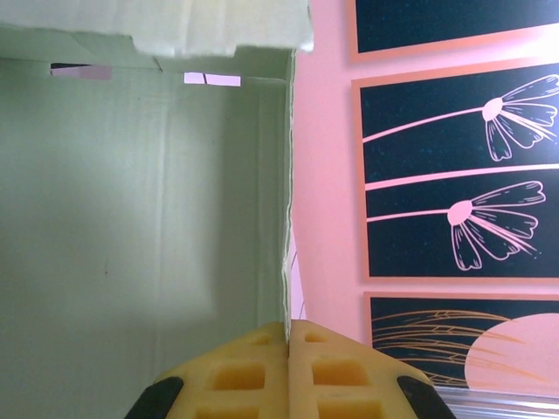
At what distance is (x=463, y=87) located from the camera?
43.8 centimetres

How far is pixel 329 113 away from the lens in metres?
0.485

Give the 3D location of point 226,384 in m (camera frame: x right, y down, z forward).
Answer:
(-0.011, 0.036, 0.072)

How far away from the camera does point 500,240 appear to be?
51.5cm

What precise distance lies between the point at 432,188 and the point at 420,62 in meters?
0.175

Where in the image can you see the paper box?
[131, 217]

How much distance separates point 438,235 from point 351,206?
5.52 inches

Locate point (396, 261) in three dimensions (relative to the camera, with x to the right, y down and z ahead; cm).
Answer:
(19.3, 7.9, 56.4)

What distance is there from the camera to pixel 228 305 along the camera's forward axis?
0.122m

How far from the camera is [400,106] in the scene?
46.3 cm

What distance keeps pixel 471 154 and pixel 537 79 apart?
111 millimetres

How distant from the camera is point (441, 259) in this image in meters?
0.547

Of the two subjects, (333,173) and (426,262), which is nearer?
(333,173)

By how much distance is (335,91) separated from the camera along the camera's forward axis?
47.0cm

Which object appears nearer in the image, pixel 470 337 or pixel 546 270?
pixel 546 270

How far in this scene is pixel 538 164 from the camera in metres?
0.459

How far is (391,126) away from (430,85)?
6.8 cm
